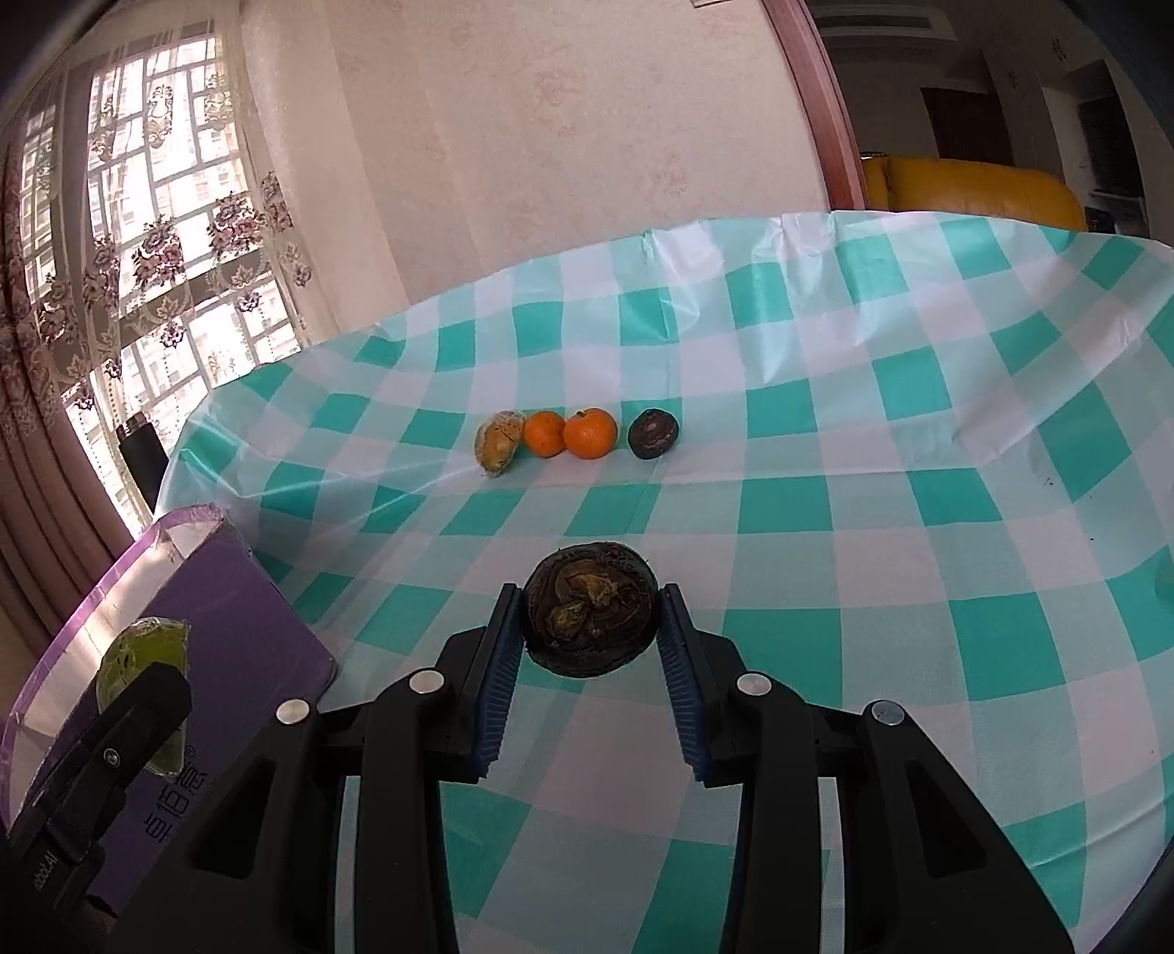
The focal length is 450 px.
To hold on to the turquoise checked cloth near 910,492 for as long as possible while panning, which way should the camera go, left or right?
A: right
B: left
A

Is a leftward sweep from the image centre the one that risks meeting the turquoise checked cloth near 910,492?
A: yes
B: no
B

